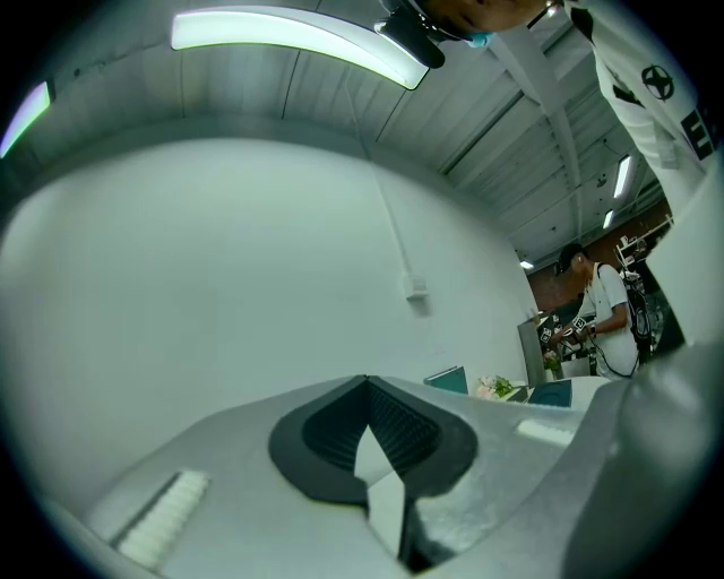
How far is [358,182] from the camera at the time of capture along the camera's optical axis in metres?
0.763

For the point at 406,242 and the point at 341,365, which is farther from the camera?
the point at 406,242

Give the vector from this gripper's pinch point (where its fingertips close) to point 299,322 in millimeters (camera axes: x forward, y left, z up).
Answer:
(320, 181, -34)

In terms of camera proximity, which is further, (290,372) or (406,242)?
(406,242)

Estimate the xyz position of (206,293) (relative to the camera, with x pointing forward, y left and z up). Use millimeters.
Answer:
(346, 407, -9)

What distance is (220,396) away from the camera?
28.3 centimetres

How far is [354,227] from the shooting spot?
0.636m

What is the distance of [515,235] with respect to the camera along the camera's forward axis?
8.584ft

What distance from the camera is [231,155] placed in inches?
20.34

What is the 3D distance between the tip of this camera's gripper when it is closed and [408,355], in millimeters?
475

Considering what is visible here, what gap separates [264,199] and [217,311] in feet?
1.349

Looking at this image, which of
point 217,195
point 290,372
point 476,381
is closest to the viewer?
point 290,372

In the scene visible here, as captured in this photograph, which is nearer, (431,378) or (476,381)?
(431,378)

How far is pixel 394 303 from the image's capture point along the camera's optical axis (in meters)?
0.584

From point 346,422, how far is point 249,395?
39.3 centimetres

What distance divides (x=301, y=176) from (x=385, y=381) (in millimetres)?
807

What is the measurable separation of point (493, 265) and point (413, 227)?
85.6 cm

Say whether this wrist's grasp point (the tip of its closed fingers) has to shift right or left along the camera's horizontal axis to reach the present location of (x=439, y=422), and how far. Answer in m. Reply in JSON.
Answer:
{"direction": "right", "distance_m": 0.019}

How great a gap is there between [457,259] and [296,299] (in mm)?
862

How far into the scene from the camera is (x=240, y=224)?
17.62 inches

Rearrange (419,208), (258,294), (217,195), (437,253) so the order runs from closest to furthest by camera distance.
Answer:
(258,294) < (217,195) < (437,253) < (419,208)

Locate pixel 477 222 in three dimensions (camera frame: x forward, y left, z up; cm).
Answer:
(135.9, -105.5, 63.2)

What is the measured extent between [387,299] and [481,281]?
0.753 meters

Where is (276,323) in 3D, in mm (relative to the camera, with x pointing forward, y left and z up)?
(404, 225, -88)

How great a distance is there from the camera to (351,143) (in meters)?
0.926

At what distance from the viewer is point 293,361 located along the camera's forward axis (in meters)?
0.389

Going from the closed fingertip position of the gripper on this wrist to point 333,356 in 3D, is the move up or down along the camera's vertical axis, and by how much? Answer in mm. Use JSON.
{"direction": "down", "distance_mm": 126}
